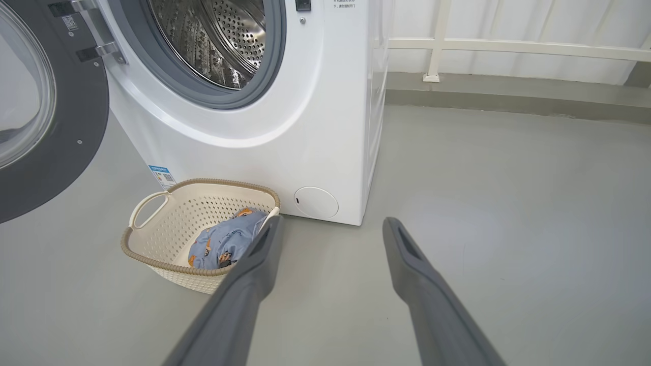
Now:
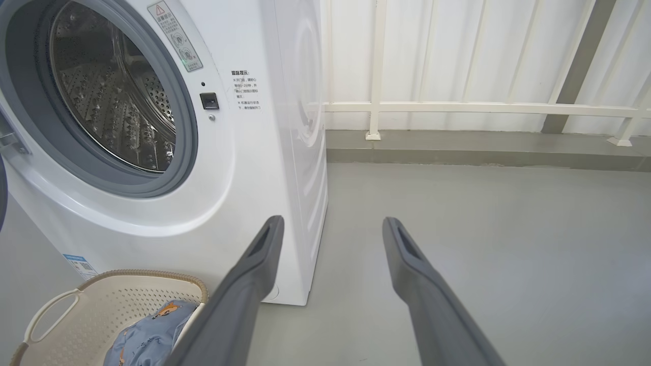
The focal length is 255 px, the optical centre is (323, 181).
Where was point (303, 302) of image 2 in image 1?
[358, 222]
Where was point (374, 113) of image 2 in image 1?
[436, 50]
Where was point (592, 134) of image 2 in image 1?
out of view
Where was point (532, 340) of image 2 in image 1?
[584, 278]
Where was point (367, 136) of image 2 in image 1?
[425, 77]
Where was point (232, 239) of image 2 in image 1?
[304, 153]
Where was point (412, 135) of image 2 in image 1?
[474, 80]
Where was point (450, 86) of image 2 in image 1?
[528, 23]
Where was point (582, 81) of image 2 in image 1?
out of view
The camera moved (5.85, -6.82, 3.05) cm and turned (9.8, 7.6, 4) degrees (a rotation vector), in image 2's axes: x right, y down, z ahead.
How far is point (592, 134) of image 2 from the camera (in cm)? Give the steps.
In image 1: out of view, so can't triangulate
Depth ≈ 111.4 cm
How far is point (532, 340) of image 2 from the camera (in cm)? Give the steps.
In image 1: (584, 278)
Lens distortion: too large to triangulate
Depth ≈ 46.7 cm
